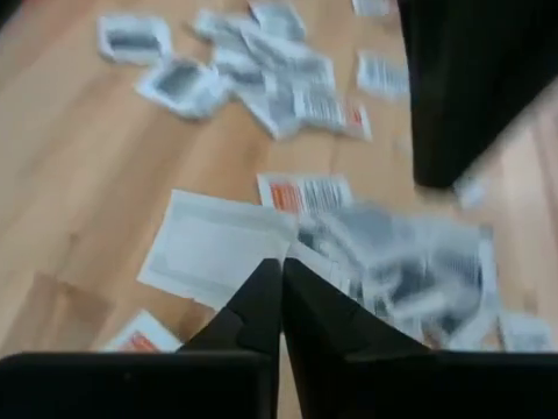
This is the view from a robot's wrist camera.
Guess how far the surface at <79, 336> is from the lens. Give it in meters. 0.161 m
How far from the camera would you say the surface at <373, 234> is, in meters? 0.215 m
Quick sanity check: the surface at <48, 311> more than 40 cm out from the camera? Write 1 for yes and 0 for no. 0
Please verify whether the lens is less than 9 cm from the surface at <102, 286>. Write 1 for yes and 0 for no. 0
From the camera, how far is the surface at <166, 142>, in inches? 9.3 in
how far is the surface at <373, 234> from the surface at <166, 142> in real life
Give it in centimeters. 13.8 cm
